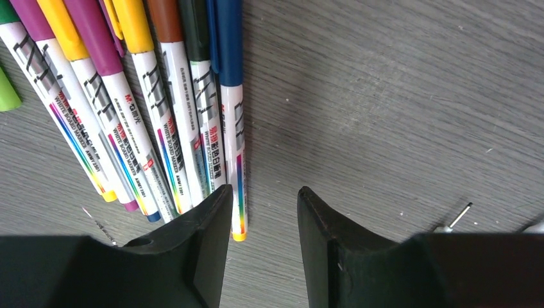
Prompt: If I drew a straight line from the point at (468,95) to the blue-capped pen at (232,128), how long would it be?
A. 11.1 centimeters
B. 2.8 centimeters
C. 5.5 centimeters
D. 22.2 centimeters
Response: A.

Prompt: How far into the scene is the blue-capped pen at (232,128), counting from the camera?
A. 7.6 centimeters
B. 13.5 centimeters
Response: B.

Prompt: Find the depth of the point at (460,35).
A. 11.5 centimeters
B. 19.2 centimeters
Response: A.

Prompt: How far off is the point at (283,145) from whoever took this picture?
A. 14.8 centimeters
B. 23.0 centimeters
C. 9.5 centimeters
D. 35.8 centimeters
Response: A.

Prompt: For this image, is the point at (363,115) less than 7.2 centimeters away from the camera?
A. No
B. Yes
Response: A.

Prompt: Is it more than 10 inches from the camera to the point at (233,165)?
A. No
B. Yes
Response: A.

